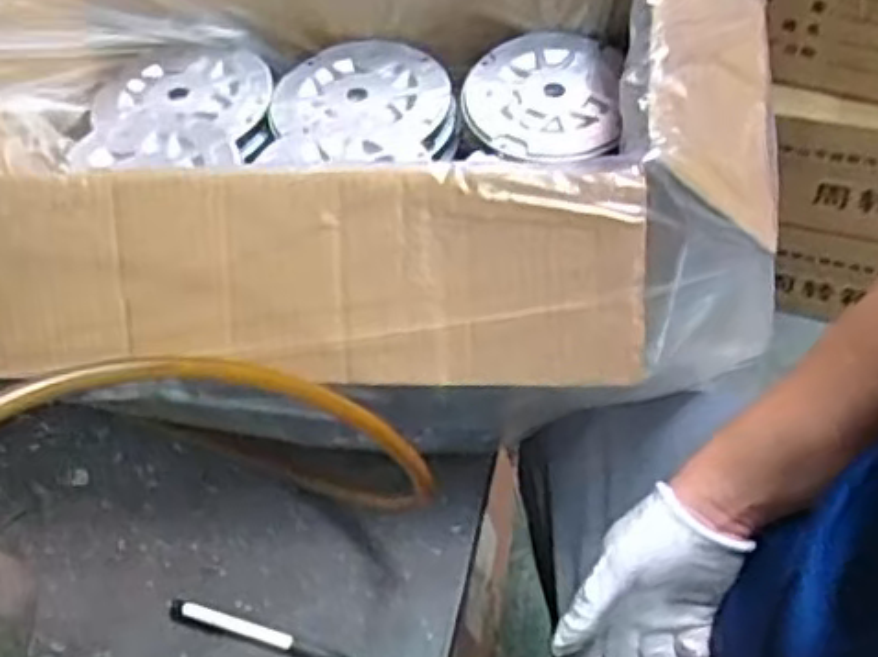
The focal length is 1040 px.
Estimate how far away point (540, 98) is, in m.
0.78
